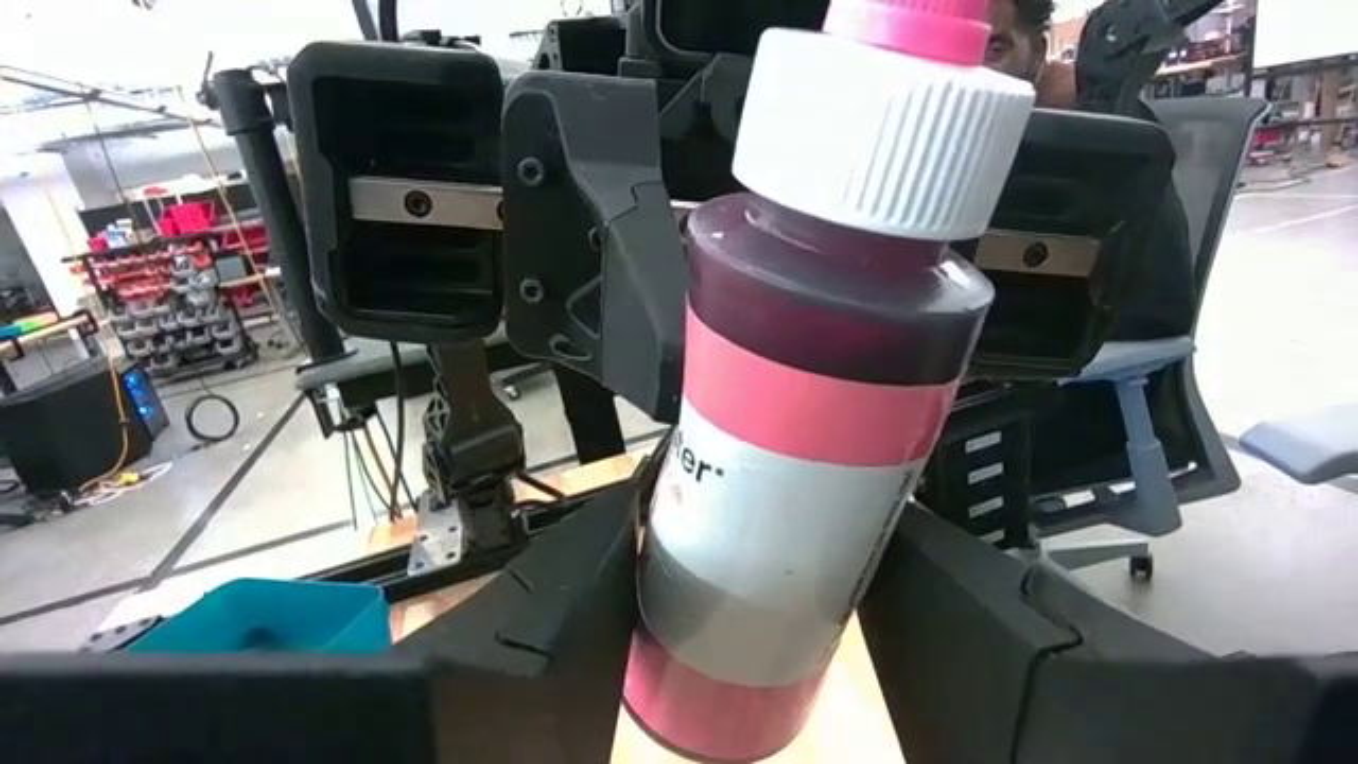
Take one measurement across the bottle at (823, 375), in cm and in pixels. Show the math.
True span ≈ 3.0 cm
Endpoints: (686, 347), (950, 402)
Span in the image = √((950 - 686)² + (402 - 347)²) = 270 px
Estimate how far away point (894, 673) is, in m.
0.09
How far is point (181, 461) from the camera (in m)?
3.85
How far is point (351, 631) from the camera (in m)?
0.50
